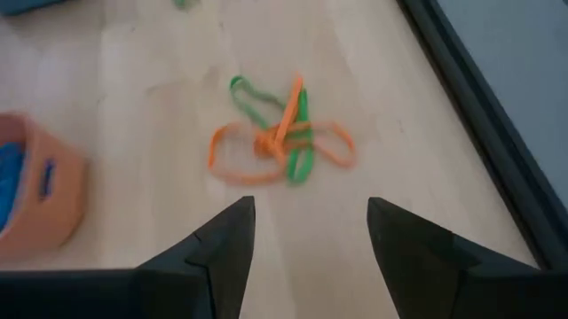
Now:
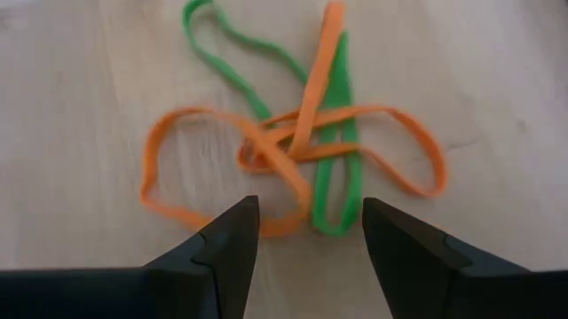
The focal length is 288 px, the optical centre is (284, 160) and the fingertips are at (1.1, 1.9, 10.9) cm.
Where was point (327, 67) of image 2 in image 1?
[295, 104]
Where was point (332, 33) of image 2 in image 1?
[295, 91]
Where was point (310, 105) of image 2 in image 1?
[285, 121]
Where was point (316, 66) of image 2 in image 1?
[288, 106]
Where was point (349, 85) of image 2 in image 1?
[307, 111]
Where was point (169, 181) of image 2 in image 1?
[221, 160]
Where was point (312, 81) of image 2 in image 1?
[286, 113]
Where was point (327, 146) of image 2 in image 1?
[295, 140]
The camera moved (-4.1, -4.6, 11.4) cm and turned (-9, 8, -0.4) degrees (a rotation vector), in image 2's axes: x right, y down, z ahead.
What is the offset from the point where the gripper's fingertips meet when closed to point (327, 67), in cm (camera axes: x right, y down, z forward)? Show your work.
Match in image 1: (295, 104)
Lens distortion: small
Corrected for the turn = (295, 104) rotated by (9, -8, 0.4) degrees = (255, 55)
Disparity in x = 255 − 327 = -72 px
Pixels from centre = 255 − 284 = -29 px
Depth = (focal length × move right − pixels from centre × move ahead) / disparity = (288 × (-4.1) − (-29) × 11.4) / (-72) = (-1180.8 − (-330.6)) / (-72) = -850.2 / (-72) = 11.8 cm
Right of the camera = (x − centre x) × depth / focal length = (327 − 284) × 11.8 / 288 = 1.8 cm
Down from the camera = (y − centre y) × depth / focal length = (67 − 160) × 11.8 / 288 = -3.8 cm
Offset = (right, down, depth) − fingertips = (1.8, -3.8, 11.8) − (1.1, 1.9, 10.9) = (0.7, -5.7, 0.9) cm
Between the fingers? no
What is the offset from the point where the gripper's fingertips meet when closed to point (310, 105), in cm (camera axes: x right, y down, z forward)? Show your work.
Match in image 1: (285, 121)
Lens distortion: small
Corrected for the turn = (285, 121) rotated by (9, -8, 0.4) degrees = (244, 73)
Disparity in x = 244 − 310 = -66 px
Pixels from centre = 244 − 284 = -40 px
Depth = (focal length × move right − pixels from centre × move ahead) / disparity = (288 × (-4.1) − (-40) × 11.4) / (-66) = (-1180.8 − (-456)) / (-66) = -724.8 / (-66) = 11.0 cm
Right of the camera = (x − centre x) × depth / focal length = (310 − 284) × 11.0 / 288 = 1.0 cm
Down from the camera = (y − centre y) × depth / focal length = (105 − 160) × 11.0 / 288 = -2.1 cm
Offset = (right, down, depth) − fingertips = (1.0, -2.1, 11.0) − (1.1, 1.9, 10.9) = (-0.1, -4.0, 0.1) cm
Between the fingers? no
